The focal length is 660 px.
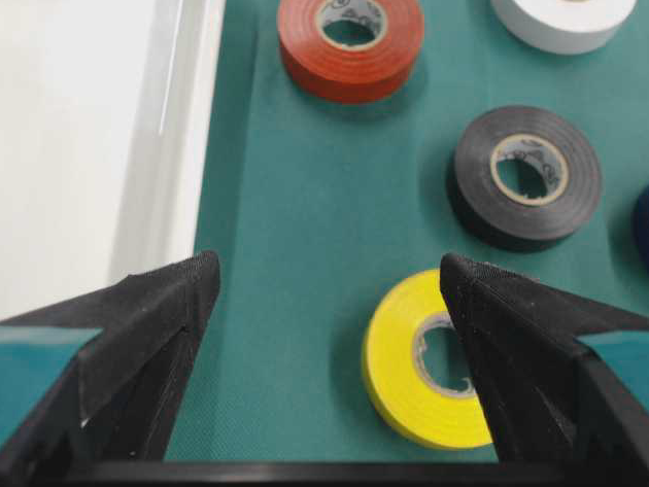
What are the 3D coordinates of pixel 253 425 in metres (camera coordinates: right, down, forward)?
(-0.029, 0.075, 0.270)

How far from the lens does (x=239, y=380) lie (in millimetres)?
276

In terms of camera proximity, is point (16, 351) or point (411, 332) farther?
point (411, 332)

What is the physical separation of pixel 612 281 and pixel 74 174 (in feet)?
0.84

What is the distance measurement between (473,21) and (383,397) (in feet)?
0.71

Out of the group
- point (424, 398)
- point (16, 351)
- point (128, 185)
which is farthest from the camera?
point (128, 185)

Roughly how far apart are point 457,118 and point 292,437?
17.7cm

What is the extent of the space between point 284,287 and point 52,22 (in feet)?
0.60

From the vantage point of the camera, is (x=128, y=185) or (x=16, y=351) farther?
(x=128, y=185)

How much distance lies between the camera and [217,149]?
0.31 metres

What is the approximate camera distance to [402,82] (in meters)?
0.34

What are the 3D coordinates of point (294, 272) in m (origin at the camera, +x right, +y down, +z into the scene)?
(-0.014, 0.013, 0.296)

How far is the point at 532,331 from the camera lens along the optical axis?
0.11 m

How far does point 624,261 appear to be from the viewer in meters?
0.31

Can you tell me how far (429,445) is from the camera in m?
0.26

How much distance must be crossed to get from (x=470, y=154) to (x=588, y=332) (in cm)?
21.5

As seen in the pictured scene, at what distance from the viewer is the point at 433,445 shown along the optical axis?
26.2 centimetres

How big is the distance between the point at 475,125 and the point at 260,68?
0.367ft

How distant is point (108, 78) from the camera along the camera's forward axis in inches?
12.63

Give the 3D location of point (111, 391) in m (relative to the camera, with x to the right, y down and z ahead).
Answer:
(-0.034, 0.024, 0.105)

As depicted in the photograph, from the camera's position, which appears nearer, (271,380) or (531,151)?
(271,380)

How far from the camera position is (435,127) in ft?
1.09

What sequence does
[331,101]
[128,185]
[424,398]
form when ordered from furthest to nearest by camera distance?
[331,101] > [128,185] > [424,398]
